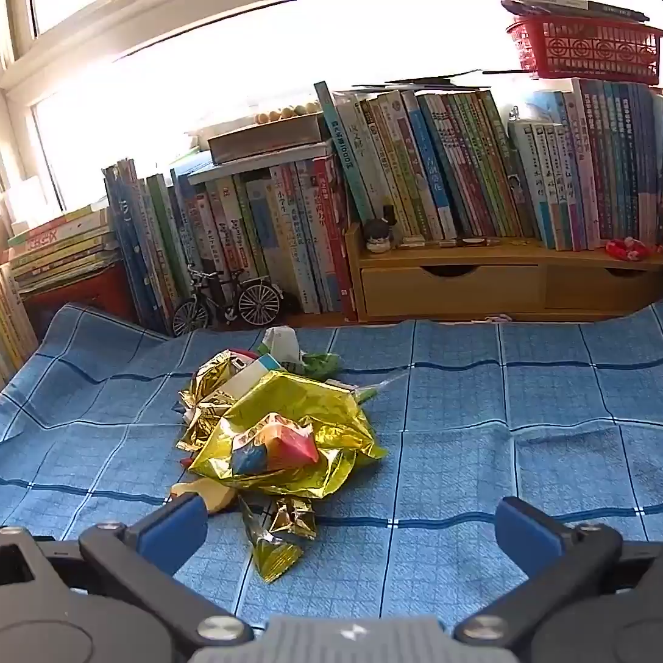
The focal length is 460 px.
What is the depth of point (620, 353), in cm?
48.0
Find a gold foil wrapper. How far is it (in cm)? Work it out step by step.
Location: (345, 438)
Opposite edges: (220, 418), (368, 461)
Apparent size = √((368 - 220)² + (461 - 418)²) = 154 px
Actual size ≈ 14.0 cm
Distance from the camera = focal length × actual size / apparent size = 460 × 14.0 / 154 = 41.8 cm
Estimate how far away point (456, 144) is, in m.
0.52
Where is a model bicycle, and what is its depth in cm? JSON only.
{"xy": [256, 301], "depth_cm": 65.6}
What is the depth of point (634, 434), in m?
0.36
